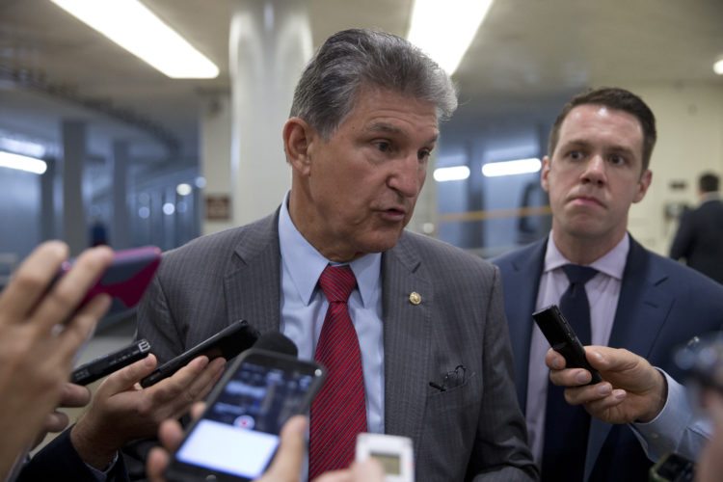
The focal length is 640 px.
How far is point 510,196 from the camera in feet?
61.9

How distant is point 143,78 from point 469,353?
30.1ft

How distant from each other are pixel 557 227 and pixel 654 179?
853 centimetres

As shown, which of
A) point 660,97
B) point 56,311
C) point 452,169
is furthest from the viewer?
point 452,169

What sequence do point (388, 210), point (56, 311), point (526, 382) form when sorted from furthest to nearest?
point (526, 382), point (388, 210), point (56, 311)

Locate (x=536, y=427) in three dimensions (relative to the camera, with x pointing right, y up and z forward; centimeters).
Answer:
(57, -61, 208)

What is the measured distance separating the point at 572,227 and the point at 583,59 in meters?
7.44

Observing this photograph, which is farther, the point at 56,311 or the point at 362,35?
the point at 362,35

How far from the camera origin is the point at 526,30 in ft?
24.2

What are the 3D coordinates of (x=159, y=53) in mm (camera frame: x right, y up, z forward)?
(-2328, 2161, 7375)

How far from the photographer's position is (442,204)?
20594 mm

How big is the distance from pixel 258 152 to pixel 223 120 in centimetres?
545

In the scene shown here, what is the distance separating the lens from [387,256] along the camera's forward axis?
1837mm

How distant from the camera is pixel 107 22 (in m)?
5.89

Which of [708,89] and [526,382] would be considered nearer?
[526,382]

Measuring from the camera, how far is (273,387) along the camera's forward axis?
1001mm

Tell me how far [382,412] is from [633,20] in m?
6.79

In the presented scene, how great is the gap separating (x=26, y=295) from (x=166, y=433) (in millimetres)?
265

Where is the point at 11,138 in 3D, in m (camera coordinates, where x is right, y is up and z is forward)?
(-8.90, 2.61, 16.25)

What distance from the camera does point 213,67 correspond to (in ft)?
28.5

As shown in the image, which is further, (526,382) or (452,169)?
(452,169)

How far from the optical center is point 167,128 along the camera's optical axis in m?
14.8

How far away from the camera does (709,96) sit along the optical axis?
10.0 m
